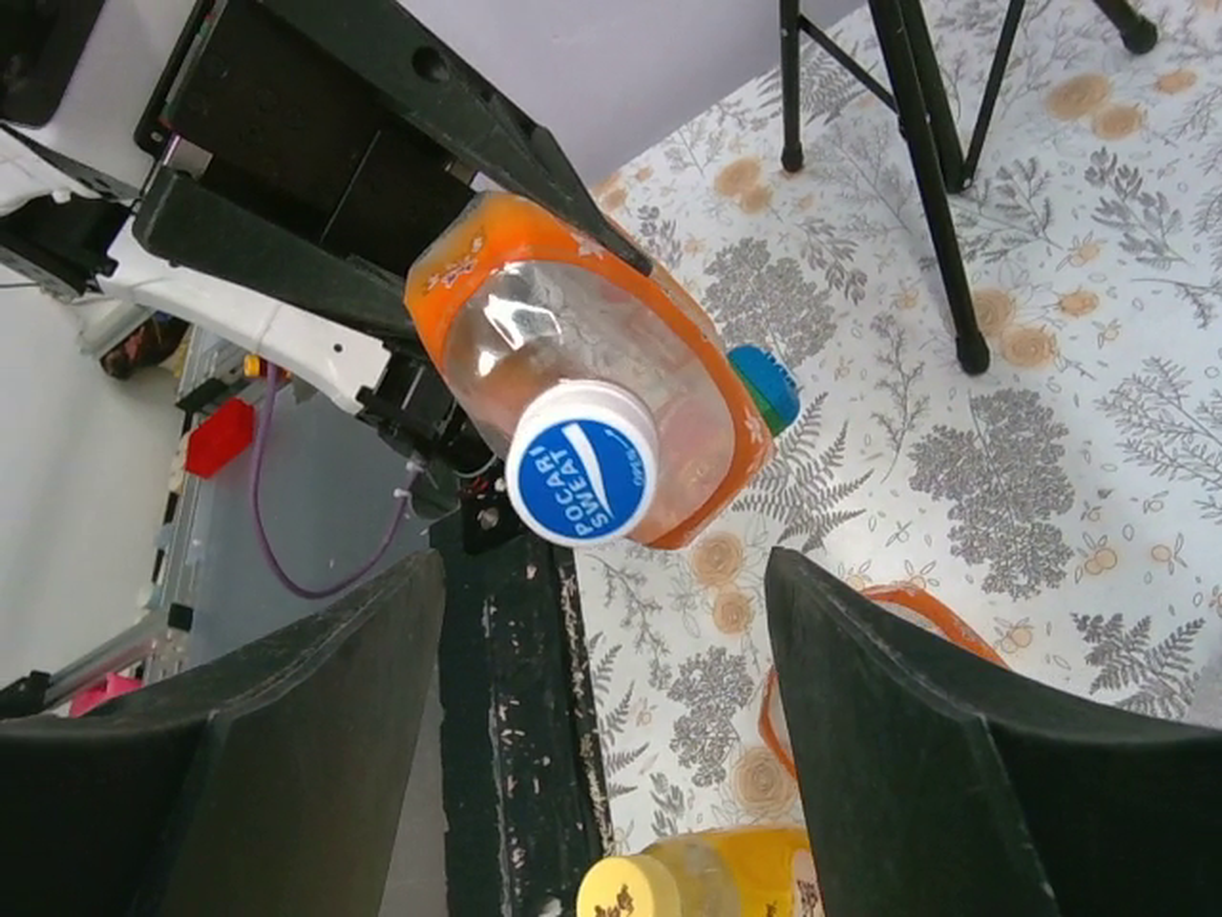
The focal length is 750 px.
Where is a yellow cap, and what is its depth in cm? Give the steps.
Pixel: (621, 887)
Opposite edges: (581, 885), (676, 885)
Size in the image = 676 − 581 = 95 px
Actual size ≈ 3.1 cm
Distance from the camera = focal length × actual size / size in the image = 750 × 3.1 / 95 = 24.5 cm
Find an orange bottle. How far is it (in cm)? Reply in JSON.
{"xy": [524, 323], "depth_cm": 17.9}
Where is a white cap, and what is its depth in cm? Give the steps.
Pixel: (583, 449)
Opposite edges: (582, 381), (582, 545)
Size in the image = 545 − 381 = 164 px
Actual size ≈ 3.2 cm
Distance from the camera = focal length × actual size / size in the image = 750 × 3.2 / 164 = 14.6 cm
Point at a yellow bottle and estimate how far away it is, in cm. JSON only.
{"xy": [739, 870], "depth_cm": 26.8}
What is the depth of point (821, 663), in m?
0.108
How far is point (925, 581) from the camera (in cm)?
43.8
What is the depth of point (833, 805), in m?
0.102
